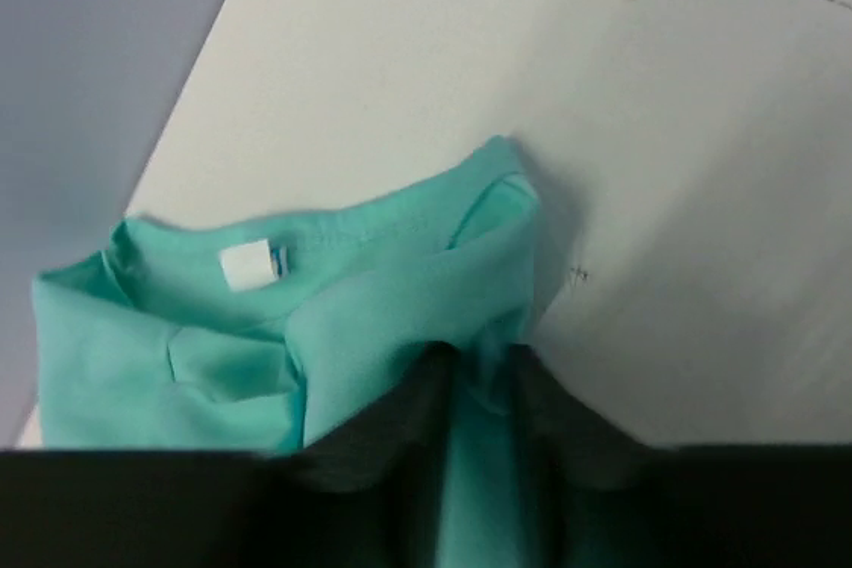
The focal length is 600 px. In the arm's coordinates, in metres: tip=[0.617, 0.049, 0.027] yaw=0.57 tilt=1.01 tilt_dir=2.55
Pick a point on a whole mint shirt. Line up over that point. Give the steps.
Whole mint shirt: pixel (162, 356)
Spot straight below the gripper: (470, 347)
Error right in the picture ~ -0.101 m
Error up in the picture ~ -0.008 m
Picture right, in the arm's axes = (cos(yaw), sin(yaw)) = (cos(0.57), sin(0.57)) = (0.842, 0.540)
Picture up, in the arm's axes = (-sin(yaw), cos(yaw)) = (-0.540, 0.842)
Move = error right * picture right + error up * picture up = -0.101 * (0.842, 0.540) + (-0.008) * (-0.540, 0.842) = (-0.081, -0.061) m
Target = tip + move = (0.617, 0.049) + (-0.081, -0.061) = (0.536, -0.012) m
Length of the move = sqrt((-0.081)**2 + (-0.061)**2) = 0.101 m
Lined up before the move (within 0.02 m)? 0.101 >= 0.02, so no
